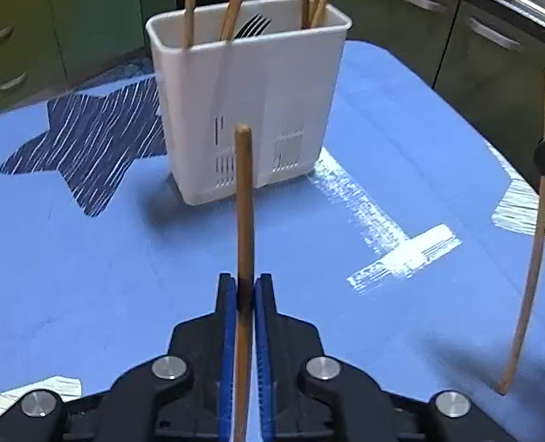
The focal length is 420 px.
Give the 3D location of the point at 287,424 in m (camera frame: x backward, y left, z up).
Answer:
(-0.070, -0.003, -0.038)

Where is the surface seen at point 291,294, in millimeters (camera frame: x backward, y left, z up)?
(-320, -15, -57)

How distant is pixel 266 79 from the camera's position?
0.29 m

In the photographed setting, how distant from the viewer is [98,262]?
32.0 cm

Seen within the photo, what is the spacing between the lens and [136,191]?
370 mm

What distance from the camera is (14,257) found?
312mm

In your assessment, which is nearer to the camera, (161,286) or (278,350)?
(278,350)

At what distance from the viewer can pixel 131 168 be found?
38.8 centimetres

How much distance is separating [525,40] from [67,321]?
0.85m

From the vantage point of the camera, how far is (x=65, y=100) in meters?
0.45

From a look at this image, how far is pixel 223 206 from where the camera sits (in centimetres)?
36.8

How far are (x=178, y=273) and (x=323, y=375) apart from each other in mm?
258

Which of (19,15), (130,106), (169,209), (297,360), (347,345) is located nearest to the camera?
(297,360)

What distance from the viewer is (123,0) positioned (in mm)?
1487

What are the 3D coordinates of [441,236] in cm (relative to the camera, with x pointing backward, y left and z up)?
(-36.5, -15.7, -1.7)

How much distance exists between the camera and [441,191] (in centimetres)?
40.1

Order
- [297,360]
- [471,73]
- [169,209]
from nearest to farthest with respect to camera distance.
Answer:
[297,360] < [169,209] < [471,73]

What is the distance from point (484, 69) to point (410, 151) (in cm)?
48.7

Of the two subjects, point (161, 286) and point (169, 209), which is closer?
point (161, 286)

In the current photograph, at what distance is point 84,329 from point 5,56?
58.33 inches

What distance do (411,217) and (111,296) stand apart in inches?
10.76

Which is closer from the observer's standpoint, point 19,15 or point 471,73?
point 471,73

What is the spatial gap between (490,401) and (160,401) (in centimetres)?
29.2
